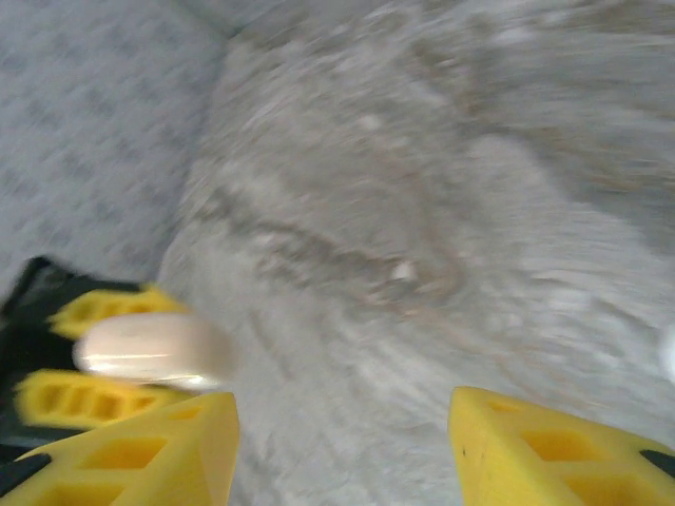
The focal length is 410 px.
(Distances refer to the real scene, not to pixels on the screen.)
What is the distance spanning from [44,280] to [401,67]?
1.233ft

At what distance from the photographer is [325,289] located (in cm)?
42.2

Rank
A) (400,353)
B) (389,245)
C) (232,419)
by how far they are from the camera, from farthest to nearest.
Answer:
(389,245) > (400,353) > (232,419)

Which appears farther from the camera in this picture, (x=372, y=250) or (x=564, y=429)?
(x=372, y=250)

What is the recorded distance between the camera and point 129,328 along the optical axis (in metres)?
0.147

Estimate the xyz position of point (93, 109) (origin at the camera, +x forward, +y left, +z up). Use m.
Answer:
(0.687, 0.413, 0.243)

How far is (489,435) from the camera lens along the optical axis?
0.230ft

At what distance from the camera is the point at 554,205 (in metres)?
0.285

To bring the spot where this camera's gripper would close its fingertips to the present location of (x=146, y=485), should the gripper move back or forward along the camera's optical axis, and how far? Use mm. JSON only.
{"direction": "back", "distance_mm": 37}

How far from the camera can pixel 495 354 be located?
28.6 centimetres

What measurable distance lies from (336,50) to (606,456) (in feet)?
1.806

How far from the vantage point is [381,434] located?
13.04 inches

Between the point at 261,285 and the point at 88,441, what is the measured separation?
0.436m

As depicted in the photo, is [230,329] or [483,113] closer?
[483,113]

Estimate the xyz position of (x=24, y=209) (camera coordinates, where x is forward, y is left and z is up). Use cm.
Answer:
(63.4, 48.9, 6.9)

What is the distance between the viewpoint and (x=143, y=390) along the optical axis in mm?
156

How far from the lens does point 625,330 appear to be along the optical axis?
0.237 metres

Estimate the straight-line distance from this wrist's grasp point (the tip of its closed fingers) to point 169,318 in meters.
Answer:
0.086

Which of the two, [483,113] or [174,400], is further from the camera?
[483,113]

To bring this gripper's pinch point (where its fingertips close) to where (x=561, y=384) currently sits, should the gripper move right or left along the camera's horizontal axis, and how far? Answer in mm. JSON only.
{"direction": "right", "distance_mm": 137}

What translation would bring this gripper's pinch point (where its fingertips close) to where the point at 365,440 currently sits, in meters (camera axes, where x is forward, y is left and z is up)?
(0.247, -0.021, -0.120)

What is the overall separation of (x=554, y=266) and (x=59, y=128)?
2.418ft

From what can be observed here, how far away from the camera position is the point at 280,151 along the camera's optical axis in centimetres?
55.6

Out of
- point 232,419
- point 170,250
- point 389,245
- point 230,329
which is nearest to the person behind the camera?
point 232,419

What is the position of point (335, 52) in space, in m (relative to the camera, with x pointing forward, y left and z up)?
(0.527, 0.004, 0.259)

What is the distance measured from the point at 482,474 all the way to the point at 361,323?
304mm

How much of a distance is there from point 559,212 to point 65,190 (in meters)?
0.718
